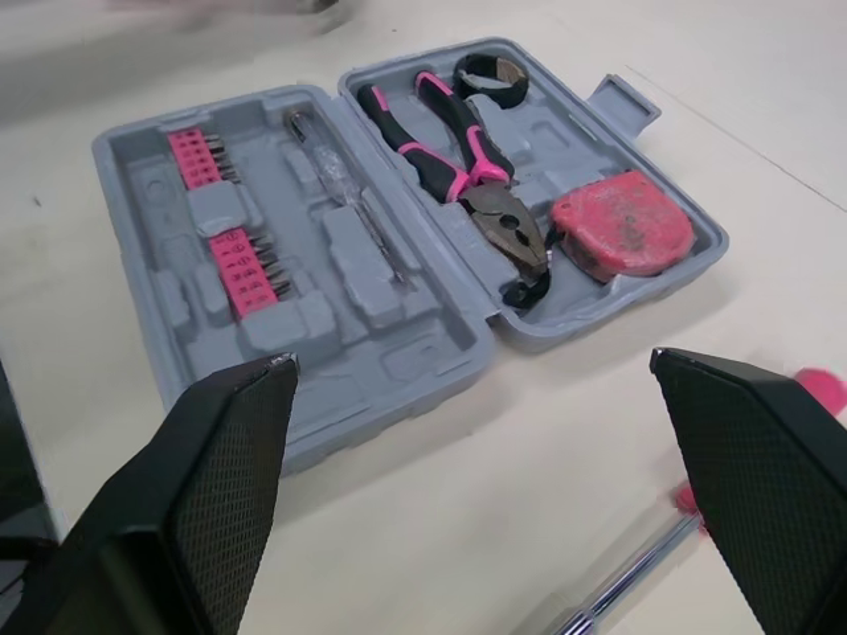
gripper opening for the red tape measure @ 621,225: 2.3 in
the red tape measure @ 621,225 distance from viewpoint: 9.5 in
